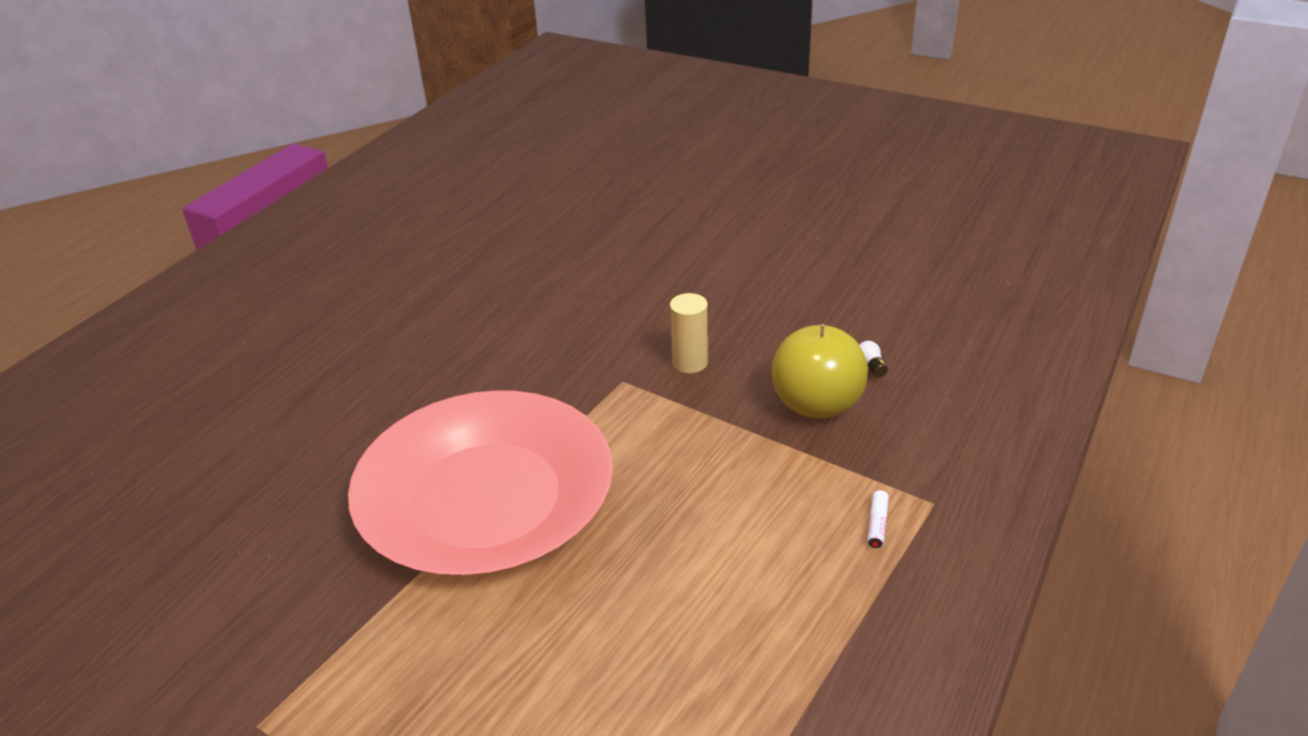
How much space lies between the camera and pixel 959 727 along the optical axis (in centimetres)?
59.5

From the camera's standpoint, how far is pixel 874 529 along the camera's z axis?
69.9 centimetres

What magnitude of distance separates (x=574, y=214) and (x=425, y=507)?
1.351 feet

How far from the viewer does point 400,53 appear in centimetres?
320.5

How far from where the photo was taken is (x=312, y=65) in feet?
10.205

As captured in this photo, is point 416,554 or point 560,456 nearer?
point 416,554

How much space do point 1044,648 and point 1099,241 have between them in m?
0.916

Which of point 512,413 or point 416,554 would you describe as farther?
point 512,413

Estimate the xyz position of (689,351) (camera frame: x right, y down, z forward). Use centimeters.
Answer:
(2.7, -1.3, 84.0)

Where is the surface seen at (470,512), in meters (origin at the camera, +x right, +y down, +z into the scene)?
(-0.126, 0.099, 0.734)

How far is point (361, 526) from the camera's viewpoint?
702 mm

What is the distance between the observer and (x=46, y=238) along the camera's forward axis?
2816 millimetres

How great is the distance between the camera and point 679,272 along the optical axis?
3.179 feet

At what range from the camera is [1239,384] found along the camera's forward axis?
7.102ft

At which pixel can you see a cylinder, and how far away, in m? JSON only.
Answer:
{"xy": [689, 332], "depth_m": 0.829}

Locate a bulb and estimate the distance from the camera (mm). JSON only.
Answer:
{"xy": [874, 358], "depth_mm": 835}

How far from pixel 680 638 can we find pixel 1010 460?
0.280 meters

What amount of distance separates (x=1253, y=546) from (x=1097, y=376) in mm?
1244

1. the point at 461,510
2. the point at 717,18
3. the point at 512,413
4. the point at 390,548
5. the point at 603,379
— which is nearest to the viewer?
the point at 390,548
